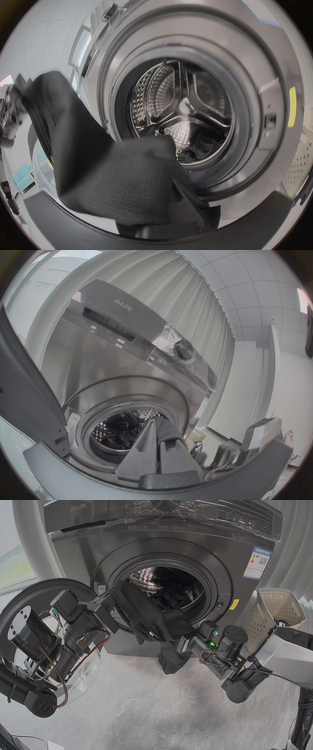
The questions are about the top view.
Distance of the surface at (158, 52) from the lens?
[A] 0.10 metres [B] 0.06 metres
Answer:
A
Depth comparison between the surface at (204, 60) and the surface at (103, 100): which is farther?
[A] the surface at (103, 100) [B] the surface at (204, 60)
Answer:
A
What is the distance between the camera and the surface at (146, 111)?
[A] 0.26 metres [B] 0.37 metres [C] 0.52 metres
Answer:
C
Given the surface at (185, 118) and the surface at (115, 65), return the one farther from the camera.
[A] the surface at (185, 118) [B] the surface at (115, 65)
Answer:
A
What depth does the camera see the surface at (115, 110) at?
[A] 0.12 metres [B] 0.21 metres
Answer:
B
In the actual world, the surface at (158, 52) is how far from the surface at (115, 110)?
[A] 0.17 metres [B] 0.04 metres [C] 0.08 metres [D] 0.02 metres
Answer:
A
